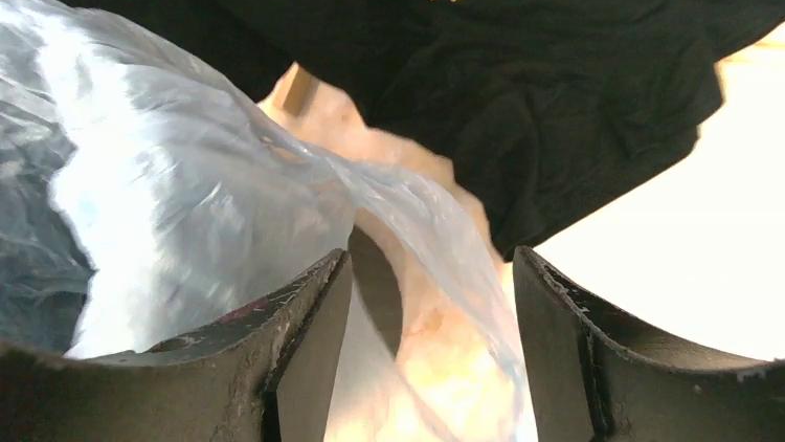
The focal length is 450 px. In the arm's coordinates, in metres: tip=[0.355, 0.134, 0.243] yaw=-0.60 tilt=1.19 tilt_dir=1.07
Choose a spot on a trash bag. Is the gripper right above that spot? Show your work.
Trash bag: pixel (204, 203)
Where the gripper would land: (499, 305)
Offset right in the image ≈ -0.054 m
Offset up in the image ≈ 0.009 m
Image right, in the arm's axes = (cos(yaw), sin(yaw)) = (cos(-0.60), sin(-0.60)) = (0.825, -0.565)
Image up, in the arm's axes = (-sin(yaw), cos(yaw)) = (0.565, 0.825)
Move = offset right × image right + offset up × image up = -0.054 × (0.825, -0.565) + 0.009 × (0.565, 0.825) = (-0.039, 0.038) m
Goal = tip + move = (0.355, 0.134) + (-0.039, 0.038) = (0.316, 0.172) m
Distance to move = √((-0.039)² + 0.038²) = 0.054 m
Lined up (within 0.02 m)? 0.054 ≥ 0.02, so no
